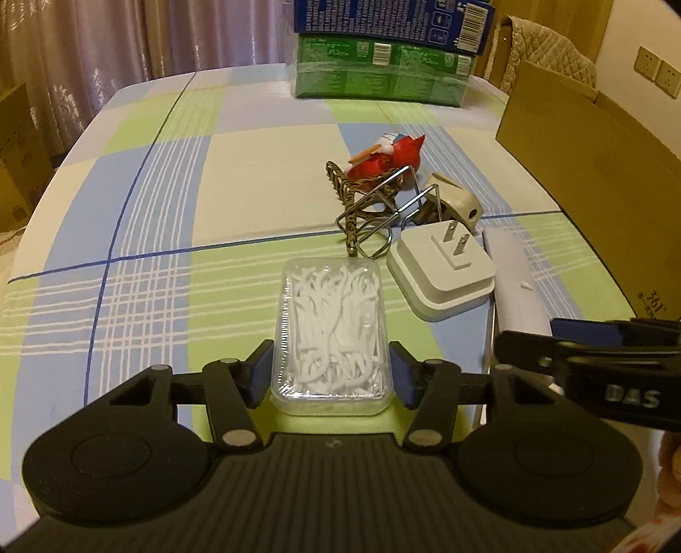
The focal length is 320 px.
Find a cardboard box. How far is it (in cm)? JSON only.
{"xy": [601, 198], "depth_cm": 23.5}
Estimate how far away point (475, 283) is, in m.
0.187
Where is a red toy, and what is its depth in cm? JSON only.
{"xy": [396, 150], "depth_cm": 24.8}
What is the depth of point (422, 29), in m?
0.325
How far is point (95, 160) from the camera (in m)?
0.284
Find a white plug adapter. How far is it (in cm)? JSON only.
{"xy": [443, 273], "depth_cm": 18.7}
